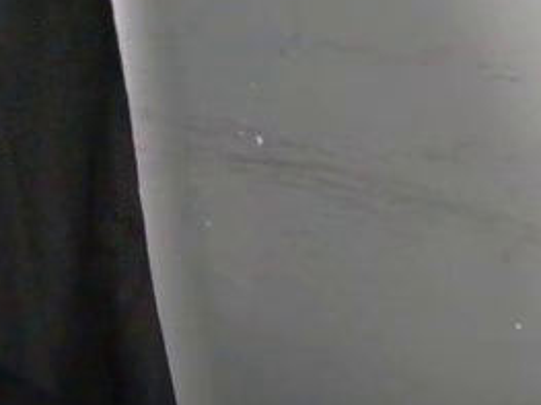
Give me the depth of the spot at pixel (38,44).
[a] 384 millimetres [b] 936 millimetres [c] 600 millimetres
[b]
How far is the spot at pixel (262,288) from me, looking through this camera?
[a] 1479 millimetres [b] 623 millimetres [c] 404 millimetres [d] 960 millimetres
[d]
What distance is the spot at pixel (494,91) from the camera at?
[a] 711 millimetres [b] 338 millimetres
[a]
I want to know how far the spot at pixel (381,167) is from the camera.
[a] 1246 millimetres [b] 526 millimetres [c] 810 millimetres [d] 1918 millimetres
[c]
What's the camera depth reading for the spot at pixel (500,165)?
[a] 71 millimetres [b] 154 millimetres [c] 334 millimetres [d] 724 millimetres
[d]
What's the depth to the spot at pixel (402,282)?
[a] 1216 millimetres [b] 826 millimetres
[b]
